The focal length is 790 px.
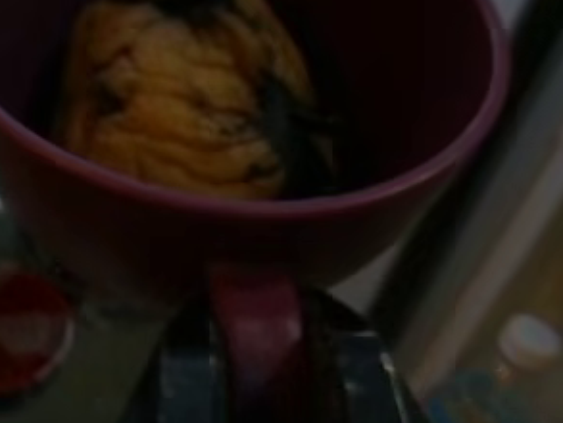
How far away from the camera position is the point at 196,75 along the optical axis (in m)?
0.143

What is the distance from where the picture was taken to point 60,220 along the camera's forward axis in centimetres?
10.8

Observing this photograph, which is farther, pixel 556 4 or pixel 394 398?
pixel 556 4

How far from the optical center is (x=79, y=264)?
0.402ft

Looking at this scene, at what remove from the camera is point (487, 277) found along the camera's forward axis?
460 mm

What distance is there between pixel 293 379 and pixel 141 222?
1.08 inches

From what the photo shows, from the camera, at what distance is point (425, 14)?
0.496ft

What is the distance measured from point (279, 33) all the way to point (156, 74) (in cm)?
2.8

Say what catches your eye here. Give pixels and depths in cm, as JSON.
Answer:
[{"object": "bowl", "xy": [210, 235], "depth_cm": 10.0}]

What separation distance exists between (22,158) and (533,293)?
0.374 metres

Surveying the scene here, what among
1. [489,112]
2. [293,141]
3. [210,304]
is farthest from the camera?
[293,141]

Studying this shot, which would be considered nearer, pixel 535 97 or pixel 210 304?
pixel 210 304

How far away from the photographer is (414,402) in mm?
80

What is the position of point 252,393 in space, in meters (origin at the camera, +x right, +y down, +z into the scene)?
(-0.004, 0.022, 0.092)

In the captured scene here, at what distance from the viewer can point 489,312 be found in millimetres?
447

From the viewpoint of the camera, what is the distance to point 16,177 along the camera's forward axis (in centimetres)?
10.7

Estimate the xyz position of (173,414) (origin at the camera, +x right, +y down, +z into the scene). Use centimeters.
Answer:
(-1.1, 2.0, 7.5)

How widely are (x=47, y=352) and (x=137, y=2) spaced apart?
415mm
